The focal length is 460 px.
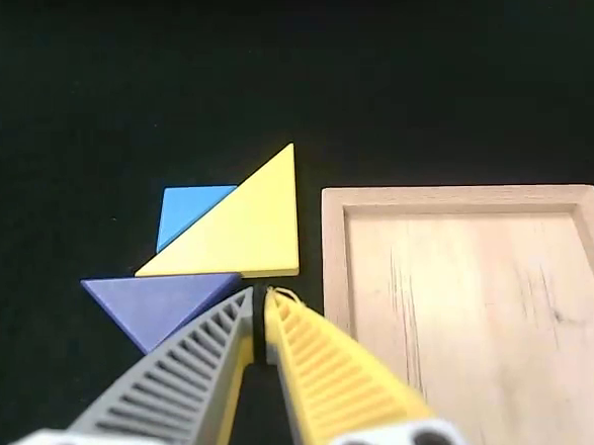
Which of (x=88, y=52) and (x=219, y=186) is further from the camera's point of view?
(x=88, y=52)

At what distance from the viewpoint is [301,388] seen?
91 millimetres

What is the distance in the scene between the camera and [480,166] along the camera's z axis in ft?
0.718

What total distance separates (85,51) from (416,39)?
194 mm

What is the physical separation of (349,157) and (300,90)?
53mm

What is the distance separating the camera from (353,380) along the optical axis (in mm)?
91

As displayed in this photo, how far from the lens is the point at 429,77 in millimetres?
250

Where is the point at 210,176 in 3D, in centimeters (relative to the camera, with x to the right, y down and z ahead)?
(-4.2, -2.2, 22.2)

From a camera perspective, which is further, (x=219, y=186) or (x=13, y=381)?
(x=219, y=186)

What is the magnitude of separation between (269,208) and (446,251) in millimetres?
78

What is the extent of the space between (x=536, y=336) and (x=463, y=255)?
0.131 ft

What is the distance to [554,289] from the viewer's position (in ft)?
0.612

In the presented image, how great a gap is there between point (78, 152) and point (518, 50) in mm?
241

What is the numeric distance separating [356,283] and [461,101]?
11.8cm

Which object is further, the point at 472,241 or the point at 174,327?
the point at 472,241

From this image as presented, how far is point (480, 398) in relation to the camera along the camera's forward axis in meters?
0.167

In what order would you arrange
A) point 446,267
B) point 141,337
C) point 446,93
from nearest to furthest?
point 141,337 < point 446,267 < point 446,93

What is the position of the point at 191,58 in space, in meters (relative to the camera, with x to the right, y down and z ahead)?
(-0.061, -0.096, 0.266)

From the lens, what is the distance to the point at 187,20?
0.282 meters

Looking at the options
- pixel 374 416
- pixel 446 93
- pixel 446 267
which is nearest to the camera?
pixel 374 416

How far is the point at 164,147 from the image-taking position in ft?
0.762

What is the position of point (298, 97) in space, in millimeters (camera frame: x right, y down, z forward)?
(1, -67, 247)

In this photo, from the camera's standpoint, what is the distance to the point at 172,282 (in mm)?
183
